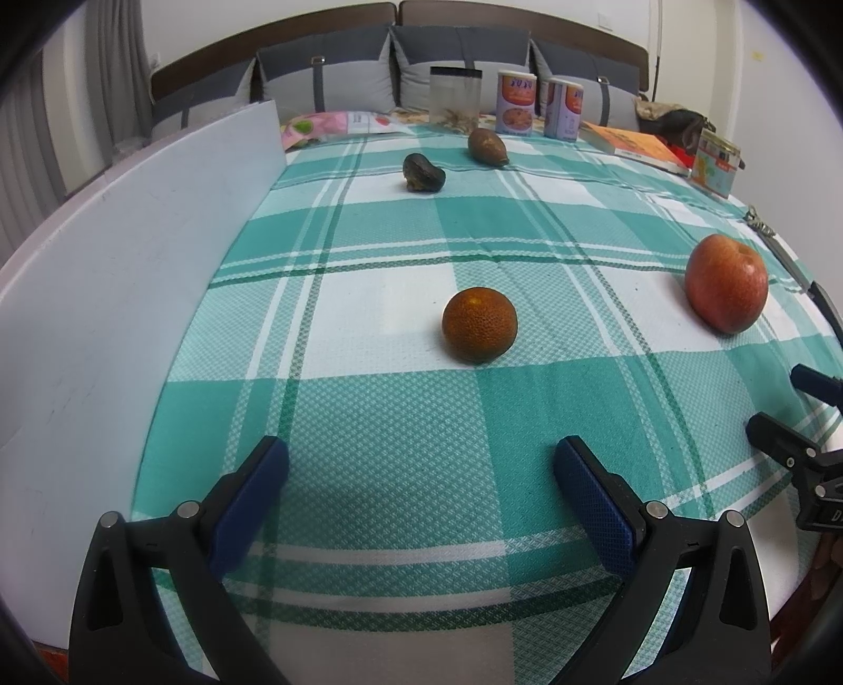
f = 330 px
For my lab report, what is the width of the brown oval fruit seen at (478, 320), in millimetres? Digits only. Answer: 31
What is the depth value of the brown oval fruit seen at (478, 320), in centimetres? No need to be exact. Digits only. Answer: 13
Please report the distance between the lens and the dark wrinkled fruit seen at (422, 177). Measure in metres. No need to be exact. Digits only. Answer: 0.24
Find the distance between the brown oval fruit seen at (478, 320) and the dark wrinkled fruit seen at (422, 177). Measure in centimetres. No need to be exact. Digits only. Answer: 18
